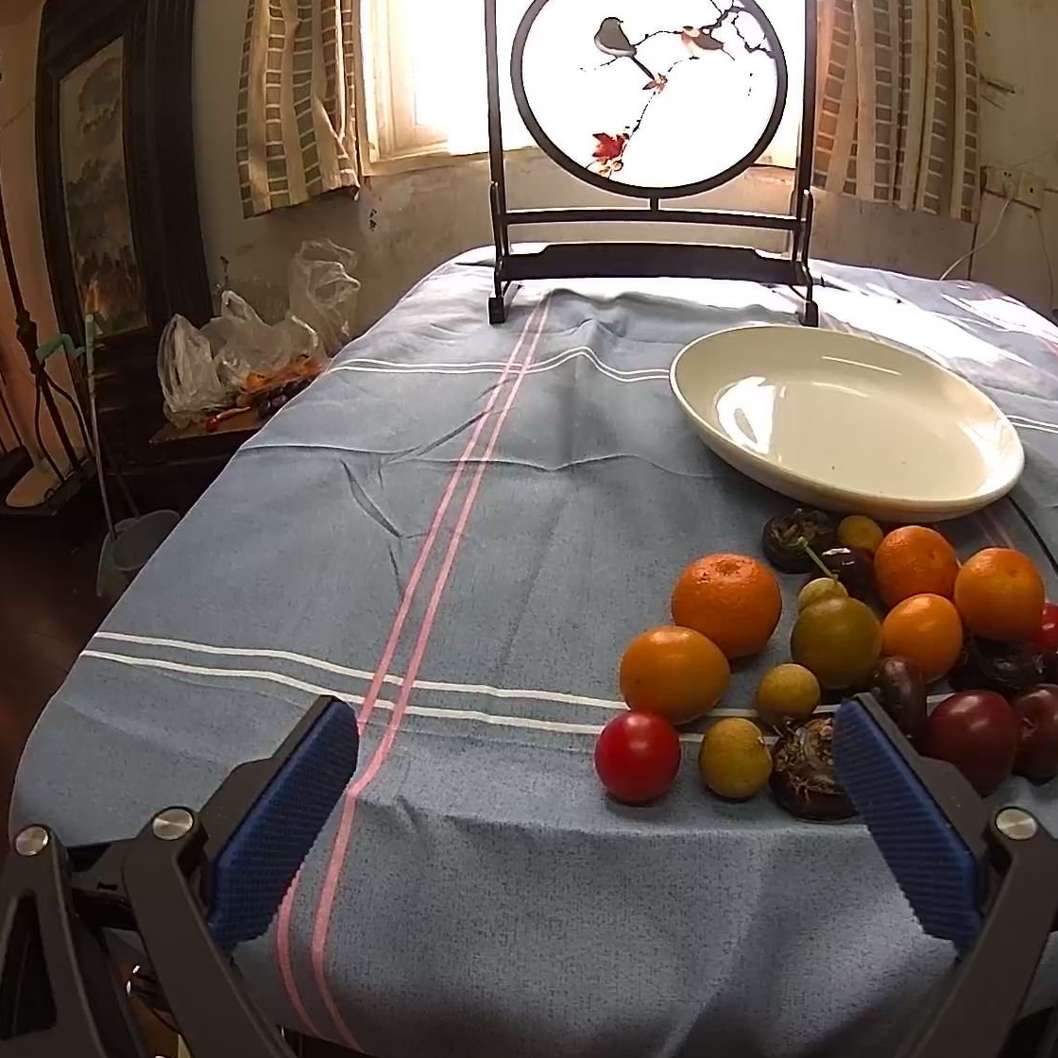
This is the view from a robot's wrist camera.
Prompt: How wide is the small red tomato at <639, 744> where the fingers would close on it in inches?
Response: 1.1

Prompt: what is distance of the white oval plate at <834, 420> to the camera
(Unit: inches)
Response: 15.4

